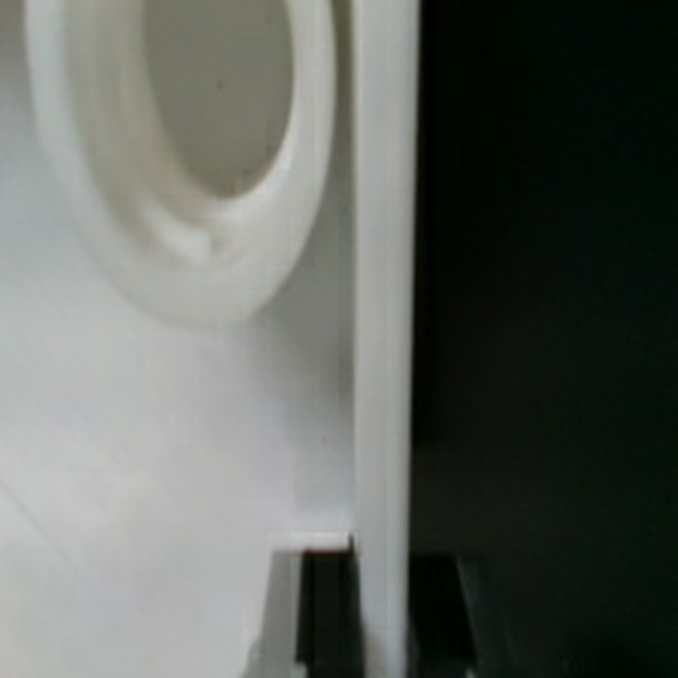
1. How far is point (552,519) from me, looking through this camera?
4.1 inches
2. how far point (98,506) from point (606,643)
4.7 inches
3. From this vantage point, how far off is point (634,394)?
3.8 inches
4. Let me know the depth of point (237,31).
3.6 inches
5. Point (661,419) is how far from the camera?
3.9 inches
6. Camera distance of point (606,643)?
4.4 inches
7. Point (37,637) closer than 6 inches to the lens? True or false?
True
